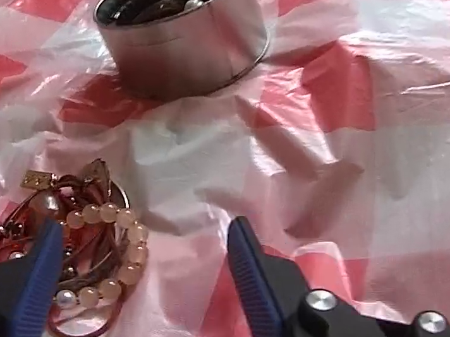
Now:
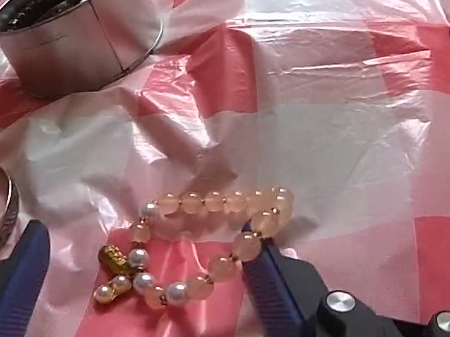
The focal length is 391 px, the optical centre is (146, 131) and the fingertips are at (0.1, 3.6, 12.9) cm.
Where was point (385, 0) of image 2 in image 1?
out of view
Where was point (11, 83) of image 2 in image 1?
[108, 77]
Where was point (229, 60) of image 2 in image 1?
[346, 77]
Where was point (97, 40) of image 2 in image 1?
[210, 44]
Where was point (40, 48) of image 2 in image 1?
[151, 47]
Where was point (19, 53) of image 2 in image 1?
[125, 49]
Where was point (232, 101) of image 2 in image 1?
[351, 119]
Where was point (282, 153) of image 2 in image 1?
[398, 173]
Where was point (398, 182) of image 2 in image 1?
out of view
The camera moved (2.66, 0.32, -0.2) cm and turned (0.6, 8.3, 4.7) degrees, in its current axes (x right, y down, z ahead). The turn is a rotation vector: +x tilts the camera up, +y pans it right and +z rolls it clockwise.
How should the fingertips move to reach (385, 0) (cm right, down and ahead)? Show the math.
Match in image 1: out of view, so can't triangulate
Estimated depth ≈ 17.3 cm
Right of the camera ≈ 12.9 cm
Down from the camera ≈ -7.1 cm
From the fingertips = (right, down, depth) - fingertips = (12.9, -7.1, 17.3) - (0.1, 3.6, 12.9) = (12.8, -10.7, 4.4) cm
If I closed now, would that point be between the fingertips? no
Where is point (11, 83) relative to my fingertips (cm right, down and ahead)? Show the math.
Match in image 1: (108, 77)
Lens distortion: too large to triangulate
Estimated depth ≈ 23.7 cm
Right of the camera ≈ -8.6 cm
Down from the camera ≈ -3.0 cm
From the fingertips = (right, down, depth) - fingertips = (-8.6, -3.0, 23.7) - (0.1, 3.6, 12.9) = (-8.7, -6.6, 10.8) cm
If I closed now, would that point be between the fingertips? no
